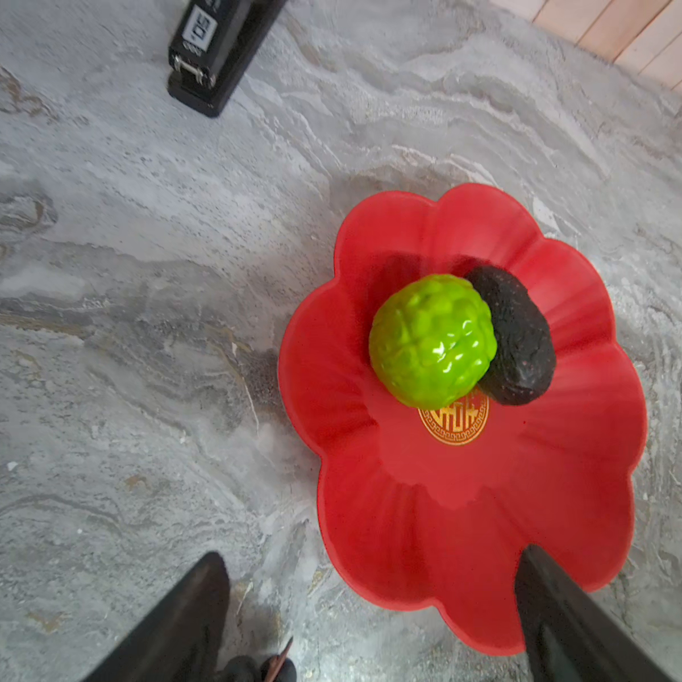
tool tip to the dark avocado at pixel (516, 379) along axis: 14.1cm
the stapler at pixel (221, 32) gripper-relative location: left by 8.4cm, up by 14.3cm, forward by 21.6cm
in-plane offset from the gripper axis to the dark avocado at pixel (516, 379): right by 9.2cm, down by 3.3cm
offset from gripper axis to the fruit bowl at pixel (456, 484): right by 6.0cm, down by 10.4cm
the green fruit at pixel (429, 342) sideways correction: right by 3.2cm
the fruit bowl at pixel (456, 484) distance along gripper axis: 13.1cm
